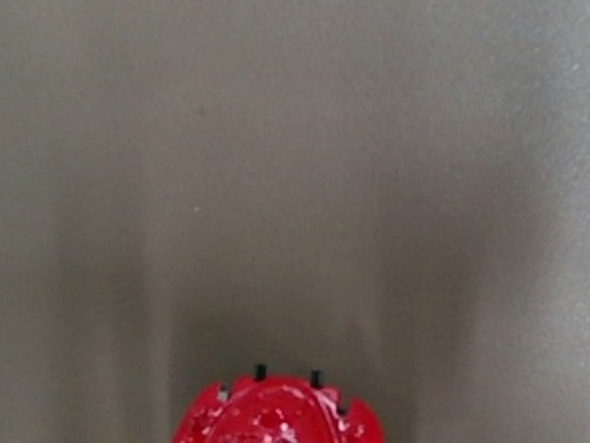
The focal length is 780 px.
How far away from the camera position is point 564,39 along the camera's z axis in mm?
148

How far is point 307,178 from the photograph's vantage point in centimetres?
16.1

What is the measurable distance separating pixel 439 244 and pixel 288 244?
1.22 inches

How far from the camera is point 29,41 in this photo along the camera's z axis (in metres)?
0.170

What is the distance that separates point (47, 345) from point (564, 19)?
0.421 ft

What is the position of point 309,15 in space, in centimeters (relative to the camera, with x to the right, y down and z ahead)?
(0.3, -4.0, 15.7)

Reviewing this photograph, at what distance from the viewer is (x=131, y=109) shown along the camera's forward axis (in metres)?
0.167

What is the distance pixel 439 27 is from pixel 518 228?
4.1 cm

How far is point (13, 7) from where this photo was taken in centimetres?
17.0

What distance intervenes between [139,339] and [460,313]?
70 millimetres

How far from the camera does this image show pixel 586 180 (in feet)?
0.491

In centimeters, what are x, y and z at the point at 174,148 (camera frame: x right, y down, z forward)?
(-2.5, -1.5, 16.6)

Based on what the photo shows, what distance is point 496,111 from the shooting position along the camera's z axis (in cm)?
15.2

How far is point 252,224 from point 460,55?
53 millimetres

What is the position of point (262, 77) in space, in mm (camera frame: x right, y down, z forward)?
(-6, -28, 160)

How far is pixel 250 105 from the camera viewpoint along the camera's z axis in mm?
161

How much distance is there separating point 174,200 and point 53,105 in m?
0.033

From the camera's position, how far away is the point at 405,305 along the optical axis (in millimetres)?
159
